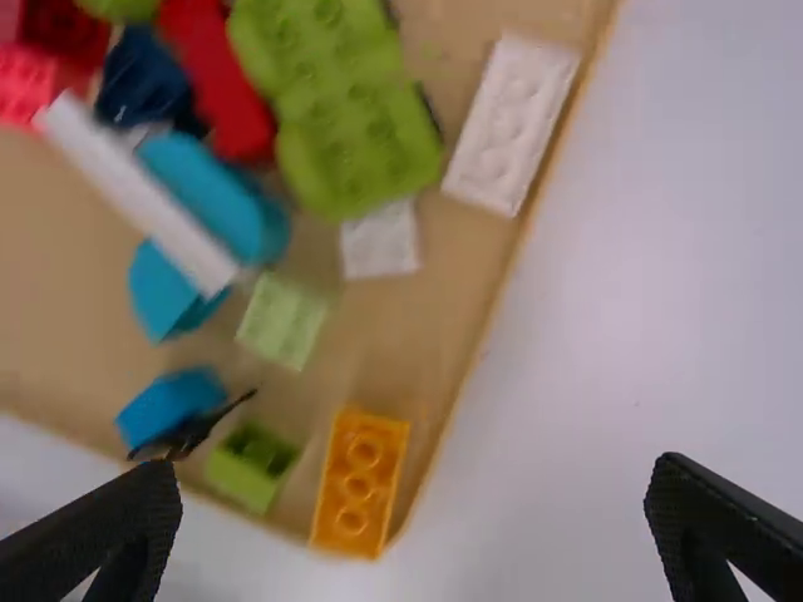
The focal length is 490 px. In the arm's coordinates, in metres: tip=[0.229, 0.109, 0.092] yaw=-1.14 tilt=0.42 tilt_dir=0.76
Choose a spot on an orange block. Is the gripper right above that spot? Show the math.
Orange block: pixel (366, 444)
Spot straight below the gripper: (455, 367)
Error right in the image ≈ -0.037 m
Error up in the image ≈ -0.032 m
Image right, in the arm's axes = (cos(yaw), sin(yaw)) = (cos(-1.14), sin(-1.14)) = (0.418, -0.909)
Image up, in the arm's axes = (-sin(yaw), cos(yaw)) = (0.909, 0.418)
Move = error right × image right + error up × image up = -0.037 × (0.418, -0.909) + (-0.032) × (0.909, 0.418) = (-0.045, 0.020) m
Target = tip + move = (0.229, 0.109) + (-0.045, 0.020) = (0.184, 0.129) m
Distance to move = √((-0.045)² + 0.020²) = 0.049 m
Lined up (within 0.02 m)? 0.049 ≥ 0.02, so no
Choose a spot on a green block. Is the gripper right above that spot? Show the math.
Green block: pixel (246, 467)
Spot straight below the gripper: (455, 367)
Error right in the image ≈ -0.088 m
Error up in the image ≈ -0.040 m
Image right, in the arm's axes = (cos(yaw), sin(yaw)) = (cos(-1.14), sin(-1.14)) = (0.418, -0.909)
Image up, in the arm's axes = (-sin(yaw), cos(yaw)) = (0.909, 0.418)
Move = error right × image right + error up × image up = -0.088 × (0.418, -0.909) + (-0.040) × (0.909, 0.418) = (-0.073, 0.063) m
Target = tip + move = (0.229, 0.109) + (-0.073, 0.063) = (0.156, 0.172) m
Distance to move = √((-0.073)² + 0.063²) = 0.096 m
Lined up (within 0.02 m)? 0.096 ≥ 0.02, so no
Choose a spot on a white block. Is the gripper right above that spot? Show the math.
White block: pixel (528, 75)
Spot straight below the gripper: (455, 367)
Error right in the image ≈ 0.031 m
Error up in the image ≈ 0.117 m
Image right, in the arm's axes = (cos(yaw), sin(yaw)) = (cos(-1.14), sin(-1.14)) = (0.418, -0.909)
Image up, in the arm's axes = (-sin(yaw), cos(yaw)) = (0.909, 0.418)
Move = error right × image right + error up × image up = 0.031 × (0.418, -0.909) + 0.117 × (0.909, 0.418) = (0.119, 0.021) m
Target = tip + move = (0.229, 0.109) + (0.119, 0.021) = (0.348, 0.130) m
Distance to move = √(0.119² + 0.021²) = 0.121 m
Lined up (within 0.02 m)? 0.121 ≥ 0.02, so no
